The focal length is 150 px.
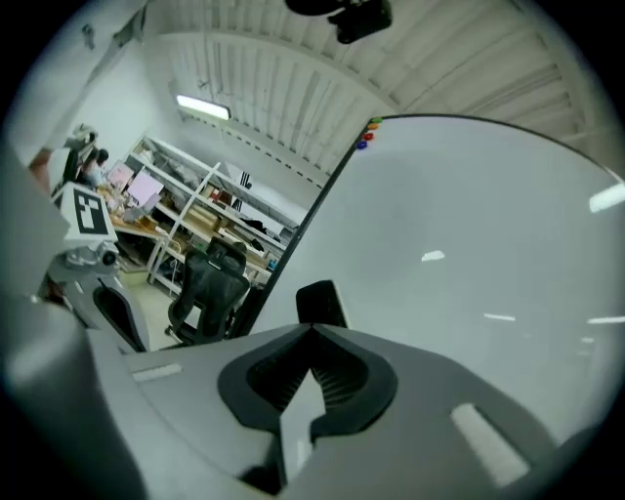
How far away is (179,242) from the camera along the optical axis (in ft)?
5.698

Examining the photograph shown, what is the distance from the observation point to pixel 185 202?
8.775ft

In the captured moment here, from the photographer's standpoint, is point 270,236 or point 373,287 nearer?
point 373,287

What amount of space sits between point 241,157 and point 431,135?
140.15 inches

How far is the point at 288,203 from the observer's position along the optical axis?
10.840 feet

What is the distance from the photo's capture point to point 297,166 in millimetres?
2740

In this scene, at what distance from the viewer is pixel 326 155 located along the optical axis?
2.386 m

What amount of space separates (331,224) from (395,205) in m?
0.122

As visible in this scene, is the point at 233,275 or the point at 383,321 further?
the point at 233,275

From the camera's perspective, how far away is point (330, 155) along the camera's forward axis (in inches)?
92.06

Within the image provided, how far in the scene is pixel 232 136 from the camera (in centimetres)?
255.5

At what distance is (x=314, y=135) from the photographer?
2.039m

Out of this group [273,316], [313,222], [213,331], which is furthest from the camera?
[213,331]

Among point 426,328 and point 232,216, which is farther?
point 232,216

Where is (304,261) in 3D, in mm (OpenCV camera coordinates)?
(-17, 20, 270)

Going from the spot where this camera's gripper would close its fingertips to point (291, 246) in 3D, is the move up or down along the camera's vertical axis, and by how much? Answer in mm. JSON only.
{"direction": "up", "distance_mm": 61}

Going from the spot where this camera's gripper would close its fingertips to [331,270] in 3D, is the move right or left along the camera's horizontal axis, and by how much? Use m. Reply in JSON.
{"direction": "right", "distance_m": 0.036}

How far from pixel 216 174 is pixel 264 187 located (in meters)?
1.273

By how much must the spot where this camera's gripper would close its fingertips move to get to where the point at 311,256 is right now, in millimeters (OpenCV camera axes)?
(2, -42, 161)

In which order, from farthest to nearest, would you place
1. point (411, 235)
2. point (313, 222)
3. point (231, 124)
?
point (231, 124) → point (313, 222) → point (411, 235)

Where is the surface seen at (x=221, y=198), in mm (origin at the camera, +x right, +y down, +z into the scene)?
(-1512, -848, 2118)

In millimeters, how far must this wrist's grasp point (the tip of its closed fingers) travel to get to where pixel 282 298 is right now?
161

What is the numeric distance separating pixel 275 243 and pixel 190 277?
4.182ft

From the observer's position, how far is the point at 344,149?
2.091m

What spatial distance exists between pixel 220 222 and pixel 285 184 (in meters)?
1.776

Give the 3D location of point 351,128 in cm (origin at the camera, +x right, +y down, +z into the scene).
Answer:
(51.5, -168.2, 166.2)

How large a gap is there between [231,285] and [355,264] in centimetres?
94.5
